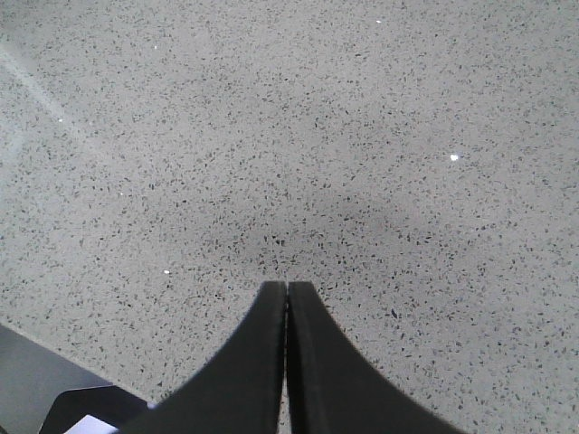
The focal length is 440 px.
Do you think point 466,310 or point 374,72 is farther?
point 374,72

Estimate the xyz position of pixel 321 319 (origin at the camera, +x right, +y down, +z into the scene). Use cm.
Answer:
(0.7, 2.3, 9.2)

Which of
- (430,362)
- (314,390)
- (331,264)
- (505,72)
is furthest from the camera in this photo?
(505,72)

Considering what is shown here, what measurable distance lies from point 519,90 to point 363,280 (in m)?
0.185

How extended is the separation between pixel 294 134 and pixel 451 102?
0.386ft

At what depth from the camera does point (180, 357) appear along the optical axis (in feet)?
0.895

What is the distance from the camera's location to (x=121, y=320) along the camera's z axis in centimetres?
28.4

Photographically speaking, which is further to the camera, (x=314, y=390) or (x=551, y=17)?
(x=551, y=17)

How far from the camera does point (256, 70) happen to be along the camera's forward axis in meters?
0.348

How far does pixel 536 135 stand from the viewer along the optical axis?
315mm

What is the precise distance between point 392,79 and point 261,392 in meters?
0.310

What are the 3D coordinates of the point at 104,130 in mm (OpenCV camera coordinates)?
(-136, -57, 336)

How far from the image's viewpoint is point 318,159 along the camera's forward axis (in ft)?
1.041

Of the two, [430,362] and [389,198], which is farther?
[389,198]

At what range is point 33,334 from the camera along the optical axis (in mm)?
283

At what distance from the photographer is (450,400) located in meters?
0.256

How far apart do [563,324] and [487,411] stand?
0.233 ft

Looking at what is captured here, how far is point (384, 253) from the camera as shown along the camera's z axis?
290 mm

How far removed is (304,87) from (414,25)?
103 mm

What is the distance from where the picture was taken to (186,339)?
0.276m

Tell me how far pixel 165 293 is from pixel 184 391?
0.761 feet

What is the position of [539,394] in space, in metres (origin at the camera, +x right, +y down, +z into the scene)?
(0.144, 0.107, 0.255)

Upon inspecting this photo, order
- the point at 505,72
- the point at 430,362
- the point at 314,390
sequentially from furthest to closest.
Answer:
the point at 505,72 > the point at 430,362 > the point at 314,390
